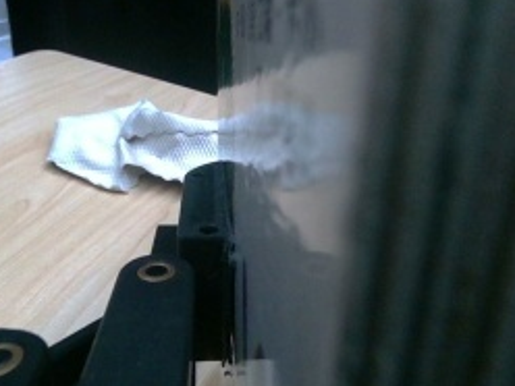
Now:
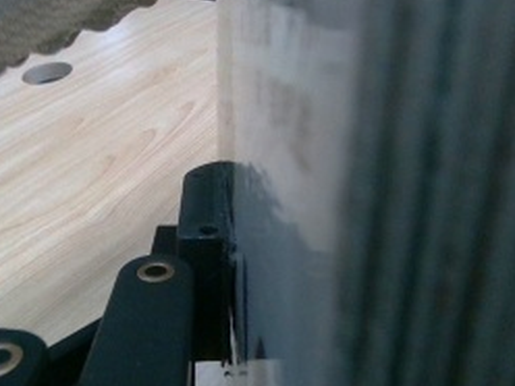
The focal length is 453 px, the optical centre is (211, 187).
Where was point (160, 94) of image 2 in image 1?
[40, 160]
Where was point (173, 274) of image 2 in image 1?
on the gripper
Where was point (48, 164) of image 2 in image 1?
out of view
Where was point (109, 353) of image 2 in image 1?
on the gripper
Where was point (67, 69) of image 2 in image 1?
out of view
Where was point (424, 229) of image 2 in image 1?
on the gripper
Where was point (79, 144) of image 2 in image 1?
out of view
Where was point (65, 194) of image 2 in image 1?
out of view
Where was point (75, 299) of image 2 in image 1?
out of view
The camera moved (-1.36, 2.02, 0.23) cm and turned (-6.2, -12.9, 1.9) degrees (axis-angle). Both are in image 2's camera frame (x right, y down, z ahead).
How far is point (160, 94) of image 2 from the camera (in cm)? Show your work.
In image 1: (40, 160)
Lens distortion: small
Corrected for the turn = (40, 160) rotated by (6.2, 12.9, -1.9) degrees = (146, 117)
Shift in y = 117 - 94 = 23 px
Pixels from centre = 117 - 187 = -70 px
Depth = (focal length * move down - pixels from centre * move ahead) / shift = (453 * 2.02 - (-70) * 0.23) / 23 = (915.06 - (-16.1)) / 23 = 931.16 / 23 = 40.5 cm
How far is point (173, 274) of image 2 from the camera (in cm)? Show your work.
In image 1: it moves with the camera, so can't triangulate
Estimated depth ~ 8.0 cm
